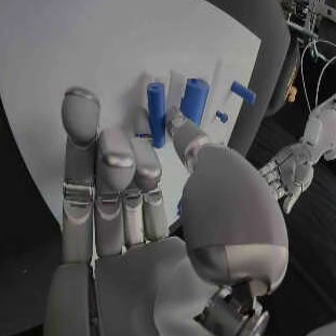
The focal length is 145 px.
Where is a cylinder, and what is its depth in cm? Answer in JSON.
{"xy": [194, 98], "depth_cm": 13.8}
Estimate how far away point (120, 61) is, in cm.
10.1
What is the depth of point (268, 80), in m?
0.40
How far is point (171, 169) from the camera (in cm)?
23.1
